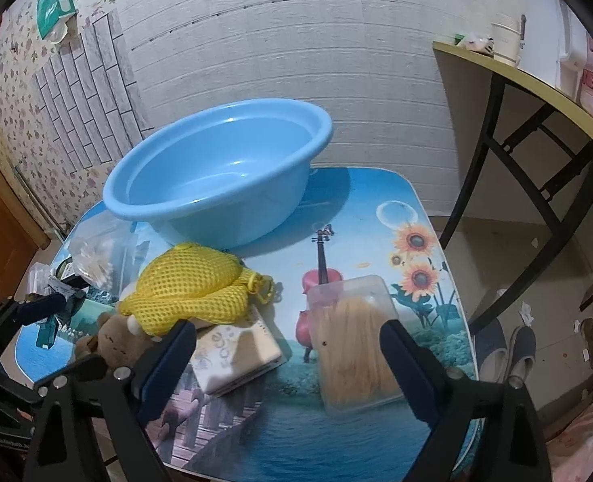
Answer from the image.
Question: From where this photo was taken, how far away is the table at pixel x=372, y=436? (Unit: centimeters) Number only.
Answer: 12.1

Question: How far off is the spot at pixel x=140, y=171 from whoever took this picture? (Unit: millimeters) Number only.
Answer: 260

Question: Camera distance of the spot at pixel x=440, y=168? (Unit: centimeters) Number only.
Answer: 71.6

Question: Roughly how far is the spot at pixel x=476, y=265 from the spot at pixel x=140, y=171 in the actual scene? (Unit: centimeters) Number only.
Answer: 105.6

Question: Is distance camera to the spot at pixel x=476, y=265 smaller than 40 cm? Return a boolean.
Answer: False

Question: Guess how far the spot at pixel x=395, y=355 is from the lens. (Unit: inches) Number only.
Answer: 3.5

